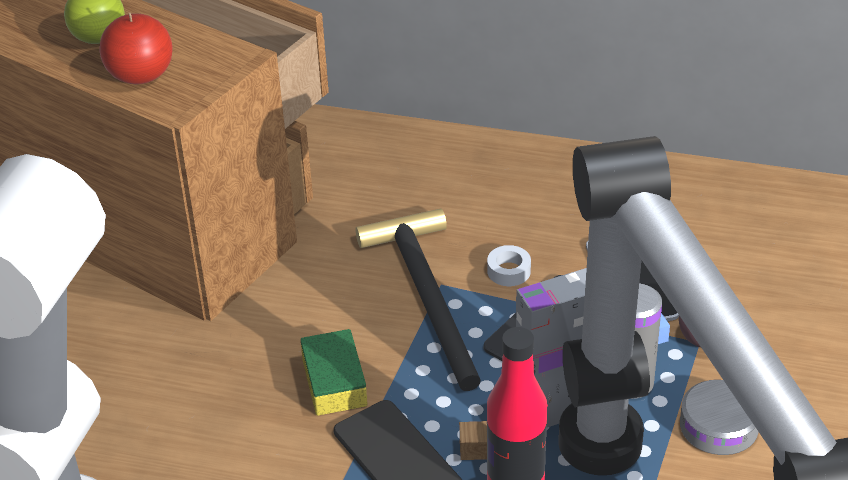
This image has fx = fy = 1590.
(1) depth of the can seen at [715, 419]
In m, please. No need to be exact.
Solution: 1.7 meters.
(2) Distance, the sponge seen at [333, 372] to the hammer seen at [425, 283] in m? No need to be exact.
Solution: 0.2 meters.
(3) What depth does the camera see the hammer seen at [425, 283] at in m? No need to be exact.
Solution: 1.9 meters.
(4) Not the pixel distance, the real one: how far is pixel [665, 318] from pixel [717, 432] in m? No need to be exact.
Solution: 0.2 meters.
